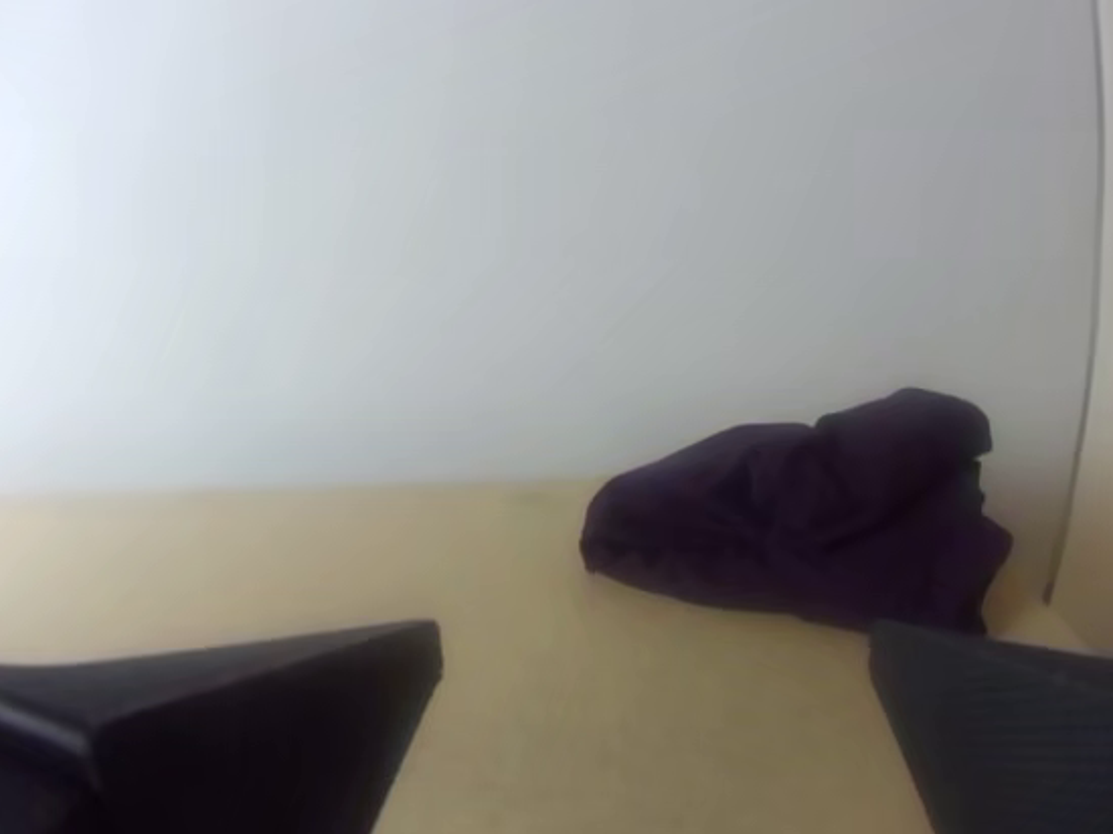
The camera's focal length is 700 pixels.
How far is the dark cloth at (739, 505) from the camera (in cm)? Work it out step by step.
True size ≈ 22.7 cm
Opposite edges: (592, 503), (983, 510)
Size in the image = √((983 − 592)² + (510 − 503)²) = 391 px
Distance from the camera = focal length × true size / size in the image = 700 × 22.7 / 391 = 40.6 cm
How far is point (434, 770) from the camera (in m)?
0.257
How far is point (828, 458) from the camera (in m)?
0.388
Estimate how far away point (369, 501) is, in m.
0.520
